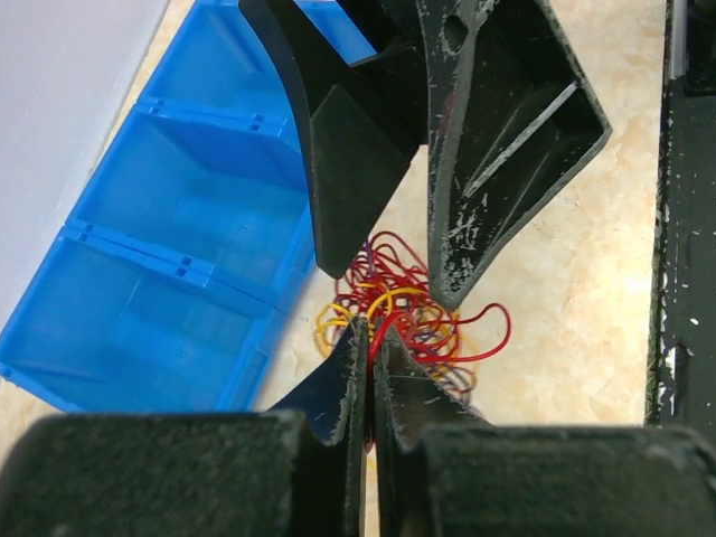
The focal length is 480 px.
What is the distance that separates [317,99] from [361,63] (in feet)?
0.084

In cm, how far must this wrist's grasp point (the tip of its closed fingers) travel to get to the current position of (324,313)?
34.0

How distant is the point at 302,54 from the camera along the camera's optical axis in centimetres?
19.5

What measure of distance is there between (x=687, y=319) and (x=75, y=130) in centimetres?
78.3

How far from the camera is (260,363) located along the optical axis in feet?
1.486

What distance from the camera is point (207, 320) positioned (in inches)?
20.87

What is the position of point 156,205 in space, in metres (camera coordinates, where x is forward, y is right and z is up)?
(0.573, -0.237, 0.074)

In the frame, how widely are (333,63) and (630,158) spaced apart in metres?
0.358

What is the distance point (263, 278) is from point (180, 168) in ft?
0.601

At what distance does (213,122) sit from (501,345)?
34.7 centimetres

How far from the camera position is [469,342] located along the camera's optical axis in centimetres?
43.2

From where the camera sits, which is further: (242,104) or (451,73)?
(242,104)

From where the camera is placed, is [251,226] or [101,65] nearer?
[251,226]

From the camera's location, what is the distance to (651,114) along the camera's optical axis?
0.451m

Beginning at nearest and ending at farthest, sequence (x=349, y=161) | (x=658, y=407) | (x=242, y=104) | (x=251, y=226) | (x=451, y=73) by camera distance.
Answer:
(x=451, y=73)
(x=349, y=161)
(x=658, y=407)
(x=251, y=226)
(x=242, y=104)

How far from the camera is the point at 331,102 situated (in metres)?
0.204

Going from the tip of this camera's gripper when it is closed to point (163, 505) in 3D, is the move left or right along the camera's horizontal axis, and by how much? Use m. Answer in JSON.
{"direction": "left", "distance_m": 0.017}

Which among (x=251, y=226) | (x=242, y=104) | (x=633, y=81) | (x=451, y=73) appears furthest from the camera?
(x=242, y=104)

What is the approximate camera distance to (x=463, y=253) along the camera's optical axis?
0.492ft

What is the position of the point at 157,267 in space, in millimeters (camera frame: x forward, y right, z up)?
(436, -179, 0)

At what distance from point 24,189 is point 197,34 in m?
0.319

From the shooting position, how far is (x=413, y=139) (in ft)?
0.751

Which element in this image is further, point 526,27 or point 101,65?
point 101,65

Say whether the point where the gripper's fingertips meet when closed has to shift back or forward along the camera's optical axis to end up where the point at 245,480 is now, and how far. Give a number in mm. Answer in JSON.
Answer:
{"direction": "back", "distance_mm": 117}

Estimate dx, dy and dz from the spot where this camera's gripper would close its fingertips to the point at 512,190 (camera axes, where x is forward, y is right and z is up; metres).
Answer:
(0.008, 0.047, 0.045)

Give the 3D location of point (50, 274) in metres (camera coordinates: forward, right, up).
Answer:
(0.487, -0.306, -0.006)

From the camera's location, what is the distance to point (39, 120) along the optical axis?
65.5 centimetres
